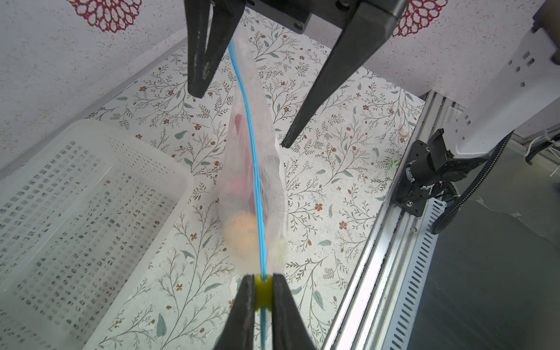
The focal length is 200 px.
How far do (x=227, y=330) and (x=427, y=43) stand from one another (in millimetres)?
789

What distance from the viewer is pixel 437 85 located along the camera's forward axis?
606 mm

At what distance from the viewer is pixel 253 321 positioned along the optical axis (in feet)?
0.231

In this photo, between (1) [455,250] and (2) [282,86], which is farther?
(2) [282,86]

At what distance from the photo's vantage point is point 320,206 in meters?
0.447

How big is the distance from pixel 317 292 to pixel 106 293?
1.271 ft

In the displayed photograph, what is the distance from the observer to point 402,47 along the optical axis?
0.590 metres

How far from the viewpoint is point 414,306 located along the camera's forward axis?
1.257 ft

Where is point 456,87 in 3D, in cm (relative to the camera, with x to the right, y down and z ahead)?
(57.8, -23.9, 58.4)

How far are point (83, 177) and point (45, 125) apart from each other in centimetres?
20.7

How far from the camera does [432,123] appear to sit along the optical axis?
568 millimetres

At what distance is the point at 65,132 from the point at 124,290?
0.957 ft

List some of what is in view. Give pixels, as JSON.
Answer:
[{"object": "thin light blue zipper strip", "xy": [253, 157]}]

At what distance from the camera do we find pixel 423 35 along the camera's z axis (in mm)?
547

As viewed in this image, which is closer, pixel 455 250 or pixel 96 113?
pixel 455 250

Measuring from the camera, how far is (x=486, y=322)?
1.256 feet

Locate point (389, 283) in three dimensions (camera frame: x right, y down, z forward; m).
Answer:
(0.256, 0.208, 0.395)

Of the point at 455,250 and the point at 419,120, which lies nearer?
the point at 455,250
